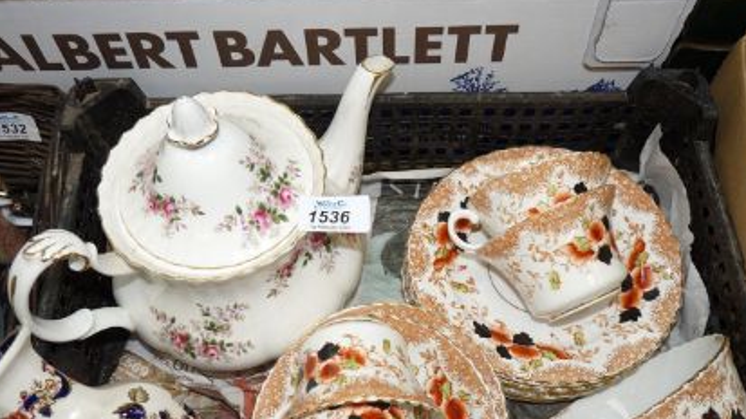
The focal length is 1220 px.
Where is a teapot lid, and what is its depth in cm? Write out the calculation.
Position in the image: (210, 186)
Edges: (103, 228), (317, 143)
Apparent size = sqrt((317 - 103)**2 + (228 - 143)**2) = 230 px
Real size ~ 11.9 cm
Distance = focal length * real size / apparent size = 1220 * 11.9 / 230 = 63.1 cm
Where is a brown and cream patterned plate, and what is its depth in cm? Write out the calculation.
Position in the image: (504, 313)
Edges: (410, 233), (671, 327)
Apparent size = sqrt((671 - 410)**2 + (327 - 233)**2) = 277 px
Real size ~ 17.1 cm
Distance = focal length * real size / apparent size = 1220 * 17.1 / 277 = 75.3 cm
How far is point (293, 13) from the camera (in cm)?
75.7
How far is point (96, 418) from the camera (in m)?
0.653
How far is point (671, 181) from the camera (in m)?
0.806
